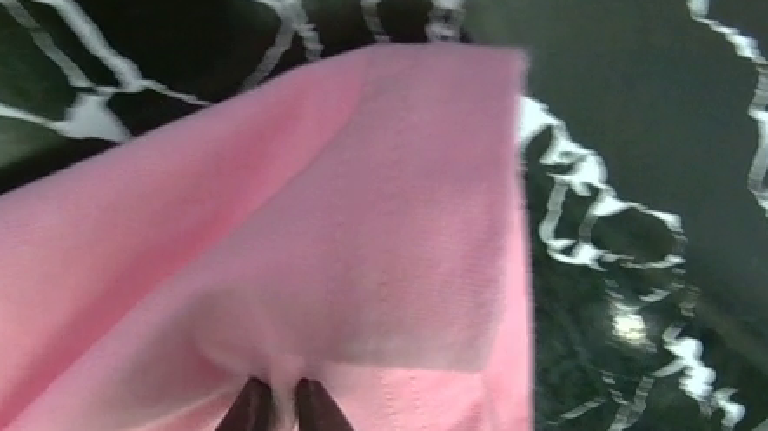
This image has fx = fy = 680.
**Question:** The pink cloth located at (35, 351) within 3cm of the fingers' ends?
A. Yes
B. No
**Answer:** B

